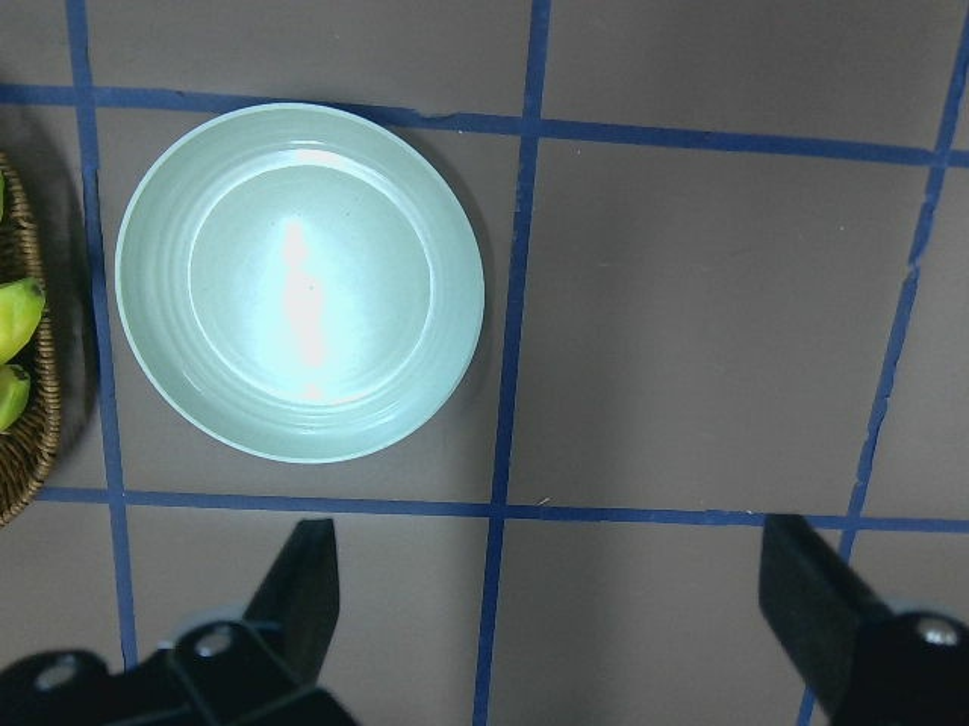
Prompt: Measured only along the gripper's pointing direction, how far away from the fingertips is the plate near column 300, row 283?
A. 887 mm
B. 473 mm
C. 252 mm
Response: C. 252 mm

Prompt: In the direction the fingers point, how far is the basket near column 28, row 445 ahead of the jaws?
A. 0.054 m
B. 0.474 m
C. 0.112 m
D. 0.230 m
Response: D. 0.230 m

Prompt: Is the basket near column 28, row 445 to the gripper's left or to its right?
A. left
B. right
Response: A. left

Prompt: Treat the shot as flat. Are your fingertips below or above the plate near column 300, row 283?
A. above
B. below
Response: B. below

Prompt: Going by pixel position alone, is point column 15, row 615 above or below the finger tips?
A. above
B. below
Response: B. below

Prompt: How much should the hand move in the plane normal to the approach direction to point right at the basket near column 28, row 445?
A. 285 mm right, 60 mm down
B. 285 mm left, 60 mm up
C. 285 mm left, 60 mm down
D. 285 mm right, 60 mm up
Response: C. 285 mm left, 60 mm down

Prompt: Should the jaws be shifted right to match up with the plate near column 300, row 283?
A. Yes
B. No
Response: B. No

